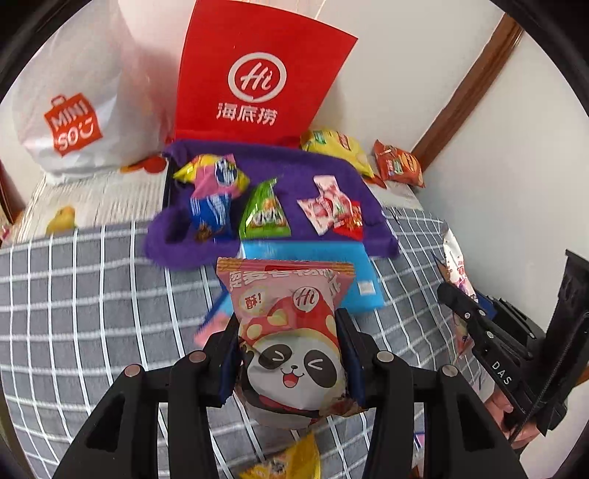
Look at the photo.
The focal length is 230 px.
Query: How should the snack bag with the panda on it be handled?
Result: Hold it with a gentle, steady grip so the soft packaging doesn't burst and the contents aren't crushed.
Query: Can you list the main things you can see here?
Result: There are colourful snack packets, a purple container, a red paper bag, a white plastic bag, a checked cloth and black grippers.
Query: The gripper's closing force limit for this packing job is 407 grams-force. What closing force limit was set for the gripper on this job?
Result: The closing force limit is 407 grams-force.
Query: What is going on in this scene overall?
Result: A black gripper is holding up a snack bag with a cartoon panda on it, above a table with a dark checked cloth. Behind it is a purple container with several colourful snack packets in it. A red paper bag and a white plastic bag stand at the back, and another gripper on the right holds a packet too.
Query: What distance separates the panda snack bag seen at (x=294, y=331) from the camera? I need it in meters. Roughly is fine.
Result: approximately 0.09 meters
